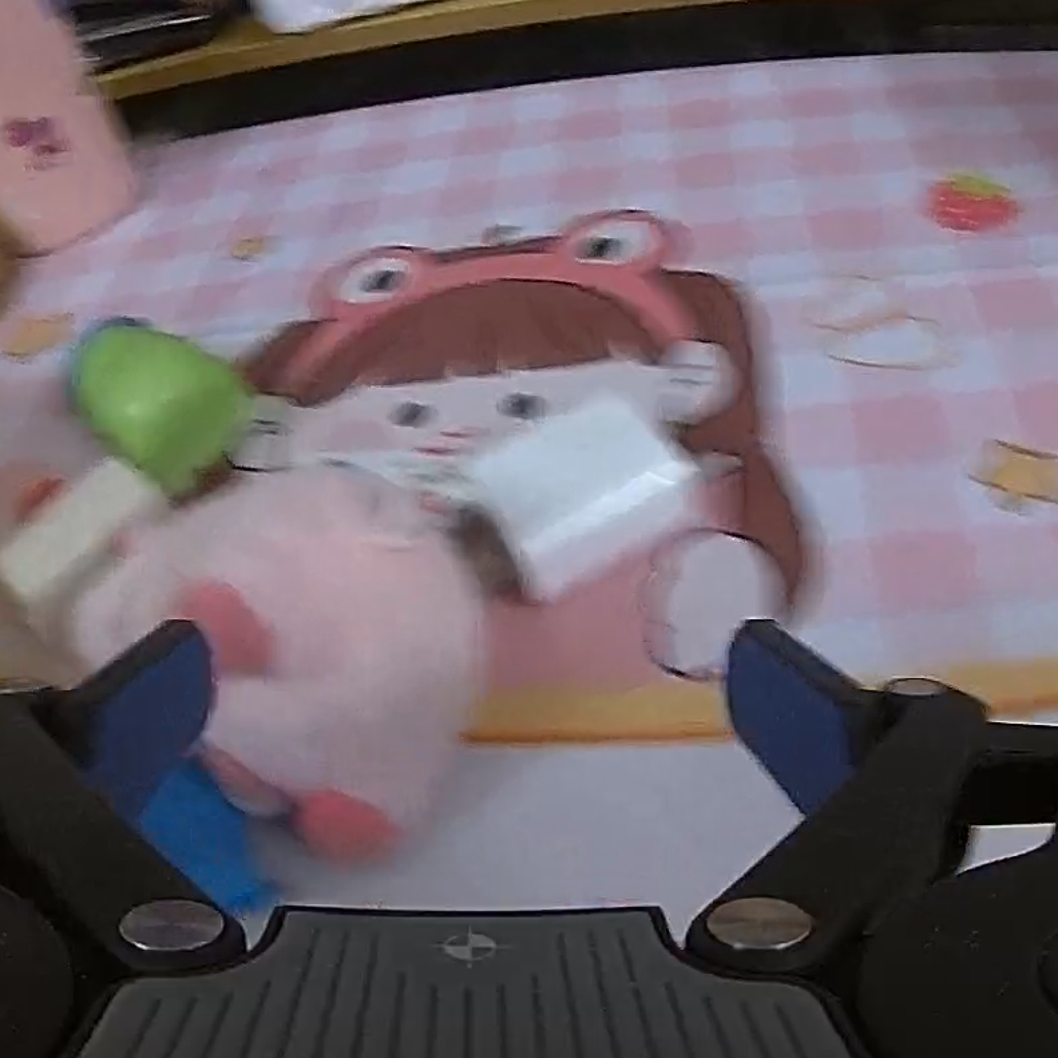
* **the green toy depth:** 31.2 centimetres
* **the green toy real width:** 4.5 centimetres
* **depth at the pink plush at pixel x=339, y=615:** 19.7 centimetres
